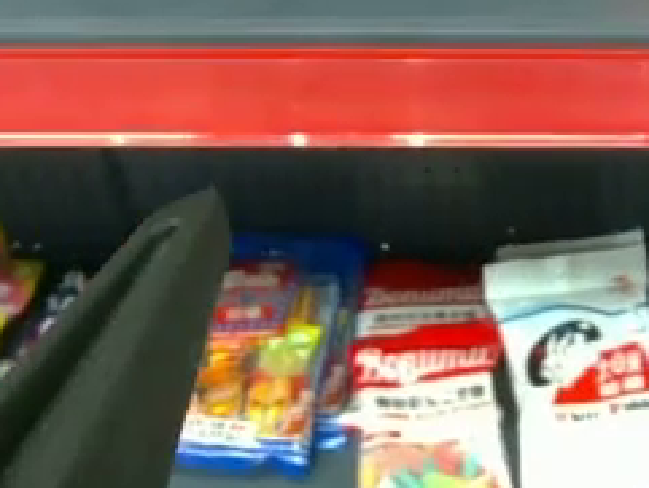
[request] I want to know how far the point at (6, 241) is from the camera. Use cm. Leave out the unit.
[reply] 91.8
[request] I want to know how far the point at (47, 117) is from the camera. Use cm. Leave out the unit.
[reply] 40.0
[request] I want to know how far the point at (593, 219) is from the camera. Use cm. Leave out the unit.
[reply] 78.9
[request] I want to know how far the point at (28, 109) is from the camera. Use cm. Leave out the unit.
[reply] 40.1
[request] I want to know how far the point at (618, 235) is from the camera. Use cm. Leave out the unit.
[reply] 78.5
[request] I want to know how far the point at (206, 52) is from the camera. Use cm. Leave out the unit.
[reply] 38.1
